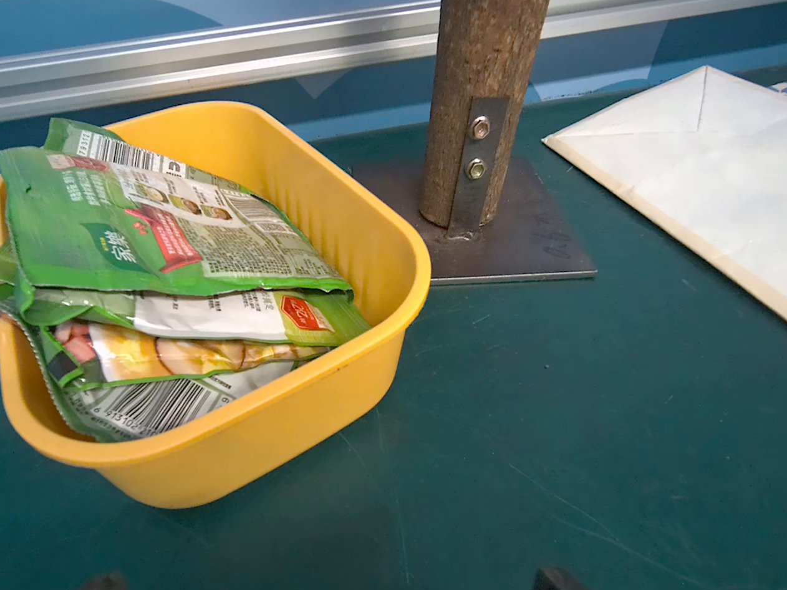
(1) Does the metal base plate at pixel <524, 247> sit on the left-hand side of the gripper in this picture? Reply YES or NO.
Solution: NO.
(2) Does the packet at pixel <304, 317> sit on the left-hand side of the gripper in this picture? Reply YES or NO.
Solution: YES.
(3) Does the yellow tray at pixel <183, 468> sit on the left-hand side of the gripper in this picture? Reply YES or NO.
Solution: YES.
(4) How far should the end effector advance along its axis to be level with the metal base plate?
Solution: 7.4 inches.
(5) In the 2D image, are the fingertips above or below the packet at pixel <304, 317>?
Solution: Below.
